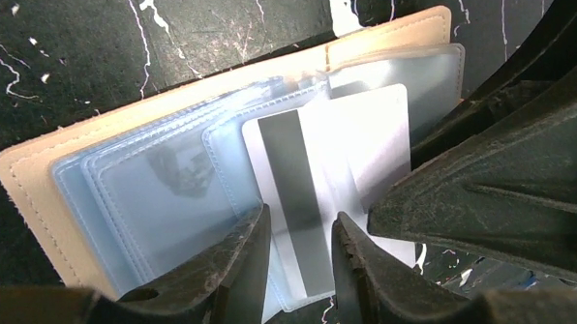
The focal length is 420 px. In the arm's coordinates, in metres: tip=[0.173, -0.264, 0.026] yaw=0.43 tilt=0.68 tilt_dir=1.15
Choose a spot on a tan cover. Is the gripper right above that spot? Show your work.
Tan cover: pixel (24, 162)
Spot straight below the gripper: (295, 216)
Offset right in the image: about -0.076 m
Offset up in the image: about 0.034 m
Image right, in the arm's axes = (cos(yaw), sin(yaw)) = (cos(0.43), sin(0.43)) = (0.909, 0.417)
Image up, in the arm's axes = (-sin(yaw), cos(yaw)) = (-0.417, 0.909)
Move = offset right * image right + offset up * image up = -0.076 * (0.909, 0.417) + 0.034 * (-0.417, 0.909) = (-0.083, -0.001) m
New position = tip + move = (0.173, -0.264) + (-0.083, -0.001) = (0.090, -0.265) m
Distance to move = sqrt((-0.083)^2 + (-0.001)^2) = 0.083 m
Lined up (within 0.02 m)? 0.083 >= 0.02, so no
